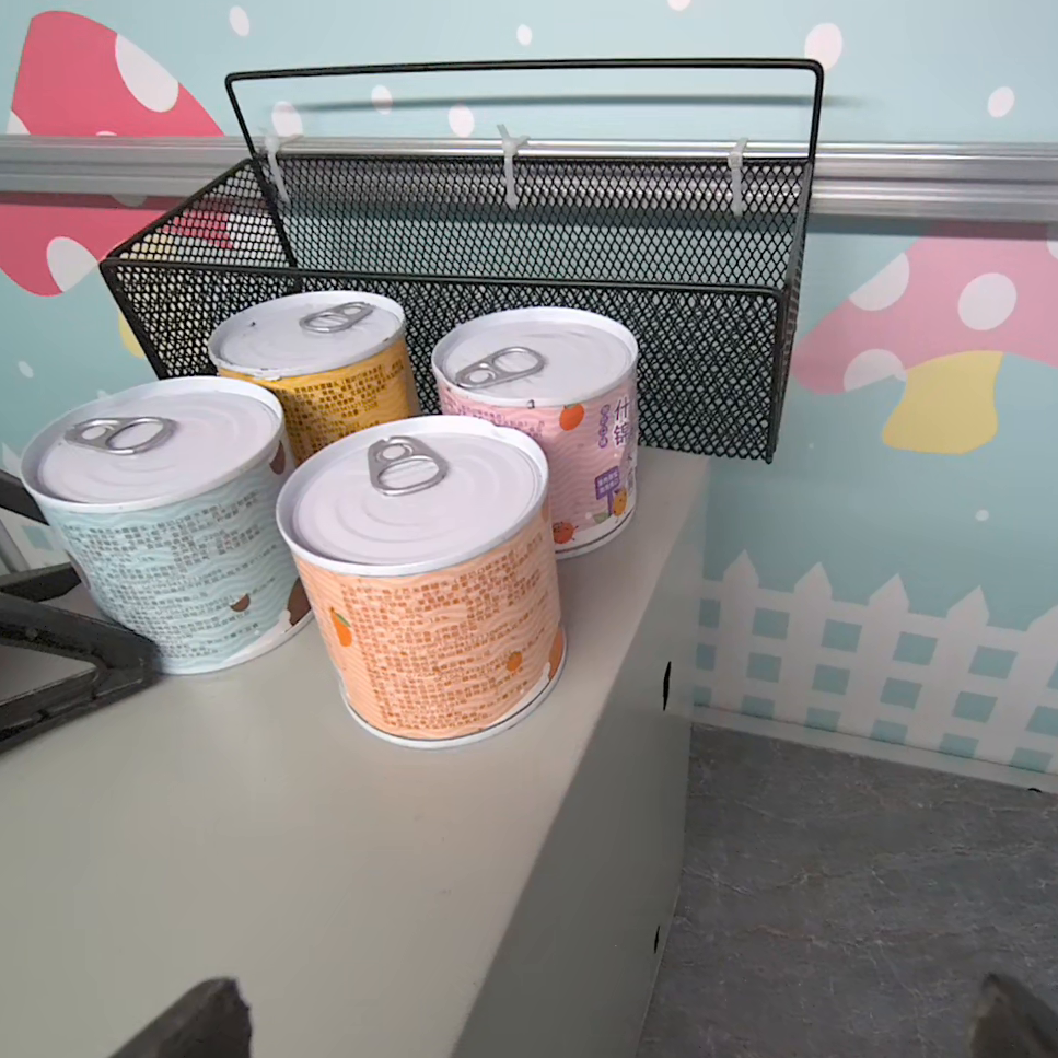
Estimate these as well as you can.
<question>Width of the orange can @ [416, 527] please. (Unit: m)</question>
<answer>0.065 m</answer>
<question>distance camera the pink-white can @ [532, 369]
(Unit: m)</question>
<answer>0.258 m</answer>
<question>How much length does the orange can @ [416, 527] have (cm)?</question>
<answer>9.6 cm</answer>
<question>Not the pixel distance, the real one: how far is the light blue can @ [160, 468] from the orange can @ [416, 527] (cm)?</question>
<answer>8.6 cm</answer>
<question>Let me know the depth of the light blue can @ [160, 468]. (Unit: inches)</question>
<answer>8.5 in</answer>
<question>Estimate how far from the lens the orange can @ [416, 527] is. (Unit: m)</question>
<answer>0.195 m</answer>
